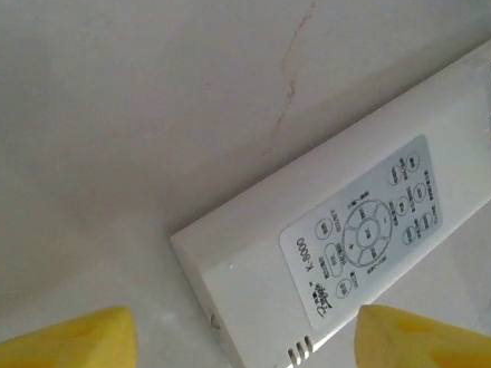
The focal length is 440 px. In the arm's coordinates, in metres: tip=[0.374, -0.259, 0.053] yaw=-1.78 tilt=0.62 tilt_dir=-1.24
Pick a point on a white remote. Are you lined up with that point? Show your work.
White remote: pixel (349, 243)
Going straight down, the gripper lands at: (212, 300)
Gap right in the image: about 0.044 m
Gap up in the image: about 0.006 m
Image right, in the arm's axes = (cos(yaw), sin(yaw)) = (cos(-1.78), sin(-1.78)) = (-0.208, -0.978)
Image up, in the arm's axes = (-sin(yaw), cos(yaw)) = (0.978, -0.208)
Move = gap right * image right + gap up * image up = 0.044 * (-0.208, -0.978) + 0.006 * (0.978, -0.208) = (-0.003, -0.044) m
Goal = tip + move = (0.374, -0.259) + (-0.003, -0.044) = (0.371, -0.303) m
Length of the move = sqrt((-0.003)^2 + (-0.044)^2) = 0.044 m
Lined up (within 0.02 m)? 0.044 >= 0.02, so no
